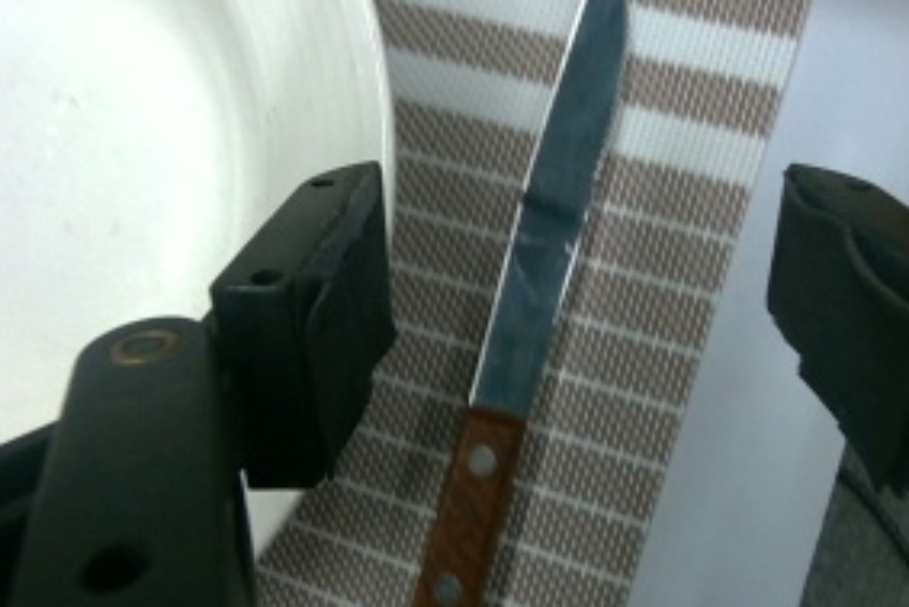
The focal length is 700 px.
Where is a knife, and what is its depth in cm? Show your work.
Location: (560, 184)
Edges: (501, 281), (560, 297)
Size in pixels = √((560 - 501)² + (297 - 281)²) = 61 px
True size ≈ 1.3 cm
Depth = focal length · true size / size in pixels = 700 · 1.3 / 61 = 14.9 cm
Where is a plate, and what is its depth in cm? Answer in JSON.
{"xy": [120, 72], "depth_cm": 16.8}
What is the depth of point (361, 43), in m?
0.133
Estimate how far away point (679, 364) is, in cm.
15.3
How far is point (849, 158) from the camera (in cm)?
14.8
